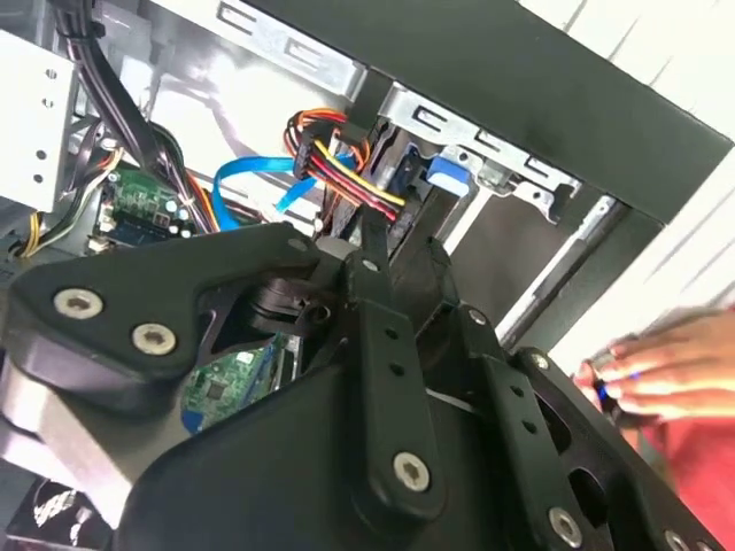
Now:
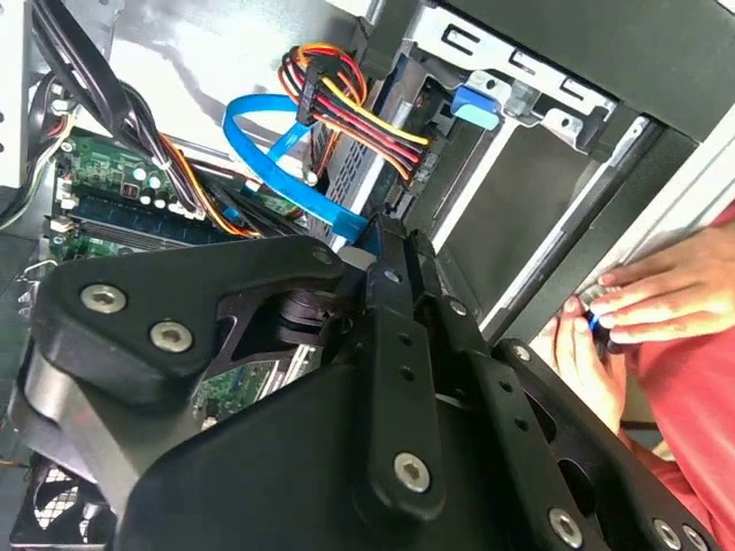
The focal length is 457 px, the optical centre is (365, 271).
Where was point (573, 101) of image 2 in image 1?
[538, 177]
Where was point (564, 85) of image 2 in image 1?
[528, 163]
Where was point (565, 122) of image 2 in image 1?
[536, 194]
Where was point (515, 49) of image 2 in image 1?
[479, 129]
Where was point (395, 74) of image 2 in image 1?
[390, 141]
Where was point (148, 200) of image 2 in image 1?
[176, 229]
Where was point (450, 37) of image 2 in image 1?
[420, 116]
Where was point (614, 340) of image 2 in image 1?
[623, 408]
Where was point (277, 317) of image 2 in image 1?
moved
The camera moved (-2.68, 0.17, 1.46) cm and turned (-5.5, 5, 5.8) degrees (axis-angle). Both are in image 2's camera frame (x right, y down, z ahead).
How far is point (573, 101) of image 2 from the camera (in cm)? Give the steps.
Match in image 1: (538, 177)
Lens distortion: small
With the camera's turn undone = (538, 177) rotated by (5.5, -5, -5.8) degrees = (485, 118)
Disparity in x = 485 − 573 = -88 px
Pixels from centre = 485 − 365 = 120 px
Depth = (focal length × move right − pixels from centre × move ahead) ÷ disparity = (457 × (-2.68) − 120 × 1.46) ÷ (-88) = (-1224.76 − 175.2) ÷ (-88) = -1399.96 ÷ (-88) = 15.9 cm
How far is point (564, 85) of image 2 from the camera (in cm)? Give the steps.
Match in image 1: (528, 163)
Lens distortion: small
With the camera's turn undone = (528, 163) rotated by (5.5, -5, -5.8) degrees = (475, 105)
Disparity in x = 475 − 564 = -89 px
Pixels from centre = 475 − 365 = 110 px
Depth = (focal length × move right − pixels from centre × move ahead) ÷ disparity = (457 × (-2.68) − 110 × 1.46) ÷ (-89) = (-1224.76 − 160.6) ÷ (-89) = -1385.36 ÷ (-89) = 15.6 cm
